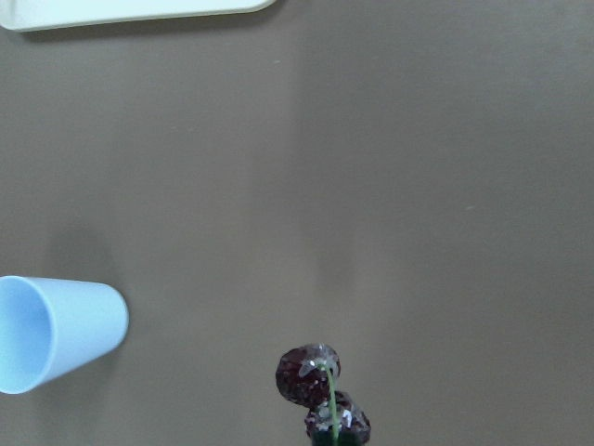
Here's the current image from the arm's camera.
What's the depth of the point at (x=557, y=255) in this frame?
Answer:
25.9 centimetres
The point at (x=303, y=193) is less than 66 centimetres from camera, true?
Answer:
yes
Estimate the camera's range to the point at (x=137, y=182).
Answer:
35.8 centimetres
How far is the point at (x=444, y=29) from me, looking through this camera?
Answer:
28.9 centimetres
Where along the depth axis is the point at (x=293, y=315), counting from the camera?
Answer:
30.8 centimetres
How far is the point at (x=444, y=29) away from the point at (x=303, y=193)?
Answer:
14.6 centimetres
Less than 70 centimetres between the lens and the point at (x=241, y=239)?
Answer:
yes
